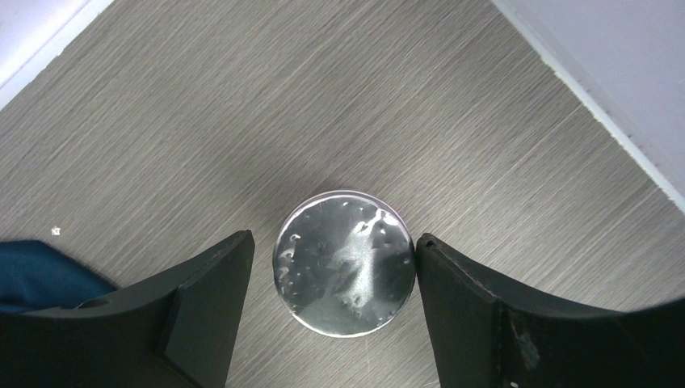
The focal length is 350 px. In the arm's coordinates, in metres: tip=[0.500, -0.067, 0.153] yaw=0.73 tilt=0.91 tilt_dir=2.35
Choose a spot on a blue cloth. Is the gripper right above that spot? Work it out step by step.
Blue cloth: pixel (46, 282)
Spot straight below the gripper: (331, 240)
Offset right in the picture ≈ -0.234 m
Offset up in the picture ≈ -0.046 m
Picture right, in the arm's axes = (cos(yaw), sin(yaw)) = (cos(0.73), sin(0.73)) = (0.745, 0.667)
Picture up, in the arm's axes = (-sin(yaw), cos(yaw)) = (-0.667, 0.745)
Move = offset right × picture right + offset up × picture up = -0.234 × (0.745, 0.667) + (-0.046) × (-0.667, 0.745) = (-0.144, -0.190) m
Target = tip + move = (0.500, -0.067) + (-0.144, -0.190) = (0.356, -0.257) m
Distance to move = √((-0.144)² + (-0.190)²) = 0.238 m
Lined up (within 0.02 m)? 0.238 ≥ 0.02, so no
